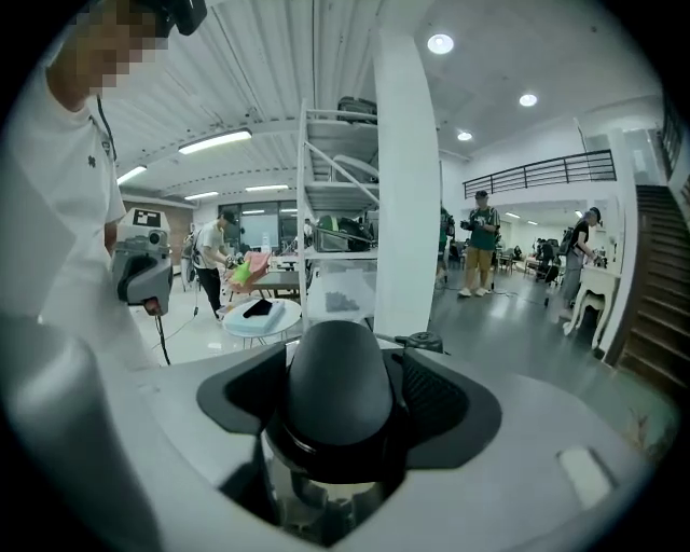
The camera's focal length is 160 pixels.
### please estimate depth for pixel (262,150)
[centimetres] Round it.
270 centimetres

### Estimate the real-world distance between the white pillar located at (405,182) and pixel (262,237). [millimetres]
6053 millimetres

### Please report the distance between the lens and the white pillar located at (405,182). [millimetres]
693 millimetres

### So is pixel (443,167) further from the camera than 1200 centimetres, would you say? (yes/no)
no

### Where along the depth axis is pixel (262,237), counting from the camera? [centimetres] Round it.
566 centimetres

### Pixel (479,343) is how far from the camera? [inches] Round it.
51 inches

